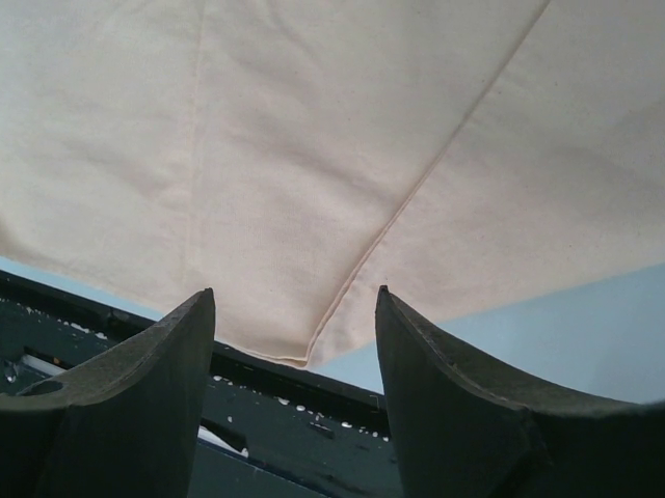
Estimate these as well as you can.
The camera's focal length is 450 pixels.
**Please compute the straight-line distance between the point at (331, 471) and the point at (430, 296). Answer in inches.**
Around 5.9 inches

**From where this photo was taken, how far away is the point at (56, 241) in inches?**
Around 13.6 inches

**Estimate how far from the lens the point at (331, 471) is. Answer in inches.**
Around 12.3 inches

**How long would a straight line from the point at (48, 189) to the point at (56, 241) be in inches?**
Around 1.7 inches

**Relative to the camera, is the point at (663, 327) nearer than the point at (48, 189)?**
Yes

**Which has the lower depth value, the point at (351, 303) or the point at (613, 53)?**
The point at (613, 53)

**What distance is the point at (430, 296) from the camera at in inches?**
Around 10.3 inches

